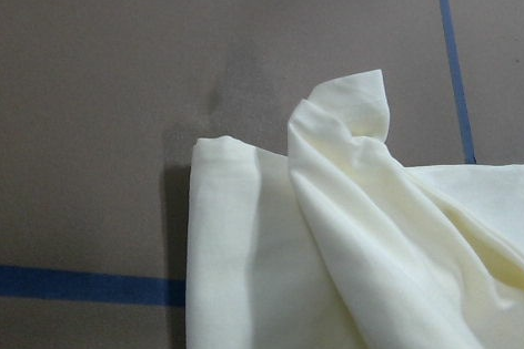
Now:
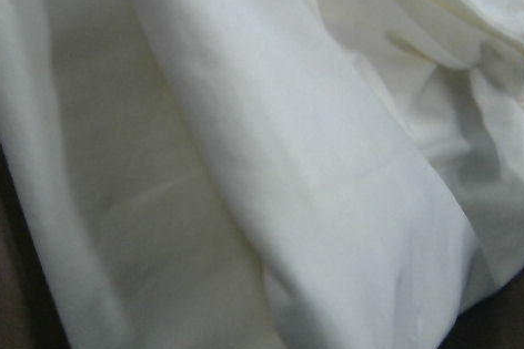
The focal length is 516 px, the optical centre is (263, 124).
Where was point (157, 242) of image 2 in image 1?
out of view
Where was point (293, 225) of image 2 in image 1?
out of view
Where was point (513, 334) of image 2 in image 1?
out of view
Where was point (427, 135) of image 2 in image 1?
out of view
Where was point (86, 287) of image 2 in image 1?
out of view
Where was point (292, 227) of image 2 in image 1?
out of view
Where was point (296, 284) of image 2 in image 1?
out of view
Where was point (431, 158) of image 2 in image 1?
out of view
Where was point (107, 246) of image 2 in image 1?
out of view
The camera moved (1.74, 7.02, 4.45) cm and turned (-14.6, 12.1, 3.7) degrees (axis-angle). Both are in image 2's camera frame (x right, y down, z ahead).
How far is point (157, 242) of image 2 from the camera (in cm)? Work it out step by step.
Same point in image 1: out of view, so can't triangulate
Estimated depth ≈ 15.8 cm
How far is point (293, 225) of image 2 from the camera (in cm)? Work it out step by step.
Same point in image 1: out of view, so can't triangulate
Estimated depth ≈ 14.7 cm
